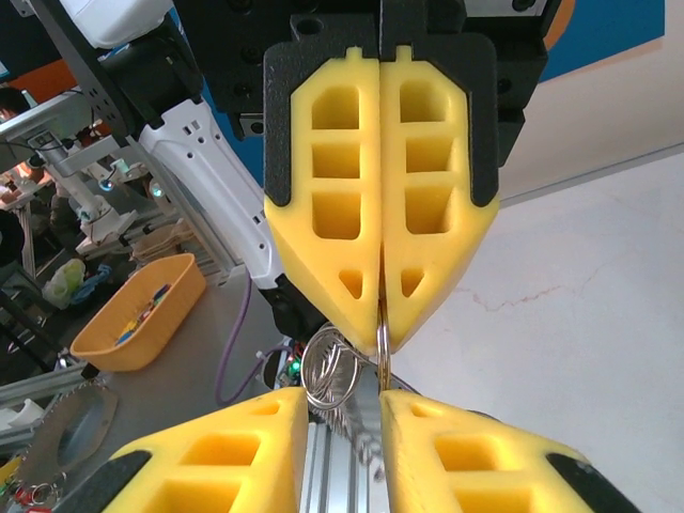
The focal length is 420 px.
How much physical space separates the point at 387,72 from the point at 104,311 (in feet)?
2.693

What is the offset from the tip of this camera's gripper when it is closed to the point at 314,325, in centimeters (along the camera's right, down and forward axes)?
(-2.8, 3.9, 35.0)

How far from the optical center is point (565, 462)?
0.205 ft

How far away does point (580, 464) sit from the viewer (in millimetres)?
62

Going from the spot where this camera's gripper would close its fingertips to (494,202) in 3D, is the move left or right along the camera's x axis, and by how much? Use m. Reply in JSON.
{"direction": "right", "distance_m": 0.031}

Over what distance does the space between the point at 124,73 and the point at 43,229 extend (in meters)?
3.504

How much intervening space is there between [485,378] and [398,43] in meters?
0.396

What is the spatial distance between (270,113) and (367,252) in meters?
0.036

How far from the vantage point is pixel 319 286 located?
0.285 ft

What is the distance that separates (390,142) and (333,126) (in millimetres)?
15

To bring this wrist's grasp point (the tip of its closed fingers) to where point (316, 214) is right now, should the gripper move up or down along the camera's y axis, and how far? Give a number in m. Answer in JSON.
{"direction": "up", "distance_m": 0.043}

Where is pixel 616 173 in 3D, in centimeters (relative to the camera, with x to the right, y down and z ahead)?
(39.7, -11.9, 59.8)

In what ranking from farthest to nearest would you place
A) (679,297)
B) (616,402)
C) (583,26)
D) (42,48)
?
(42,48), (583,26), (679,297), (616,402)

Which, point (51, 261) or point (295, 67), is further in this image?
point (51, 261)

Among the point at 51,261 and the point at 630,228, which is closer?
the point at 630,228

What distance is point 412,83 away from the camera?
9.0cm

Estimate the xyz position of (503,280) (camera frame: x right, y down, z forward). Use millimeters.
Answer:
(203, 30, 520)

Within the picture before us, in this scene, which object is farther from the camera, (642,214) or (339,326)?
(642,214)

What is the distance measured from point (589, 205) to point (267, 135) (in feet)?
1.955

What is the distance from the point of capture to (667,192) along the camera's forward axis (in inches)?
20.70

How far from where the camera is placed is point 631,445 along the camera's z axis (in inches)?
12.88

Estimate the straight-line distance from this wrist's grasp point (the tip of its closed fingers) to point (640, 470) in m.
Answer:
0.338

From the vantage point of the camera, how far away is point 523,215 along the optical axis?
1.989ft

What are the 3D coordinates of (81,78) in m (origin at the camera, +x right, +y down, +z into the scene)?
(-0.217, -0.150, 0.349)

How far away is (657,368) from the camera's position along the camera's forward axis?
365 mm

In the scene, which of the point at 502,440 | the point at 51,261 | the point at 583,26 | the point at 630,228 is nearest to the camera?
the point at 502,440

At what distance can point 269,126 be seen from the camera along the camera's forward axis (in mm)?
89
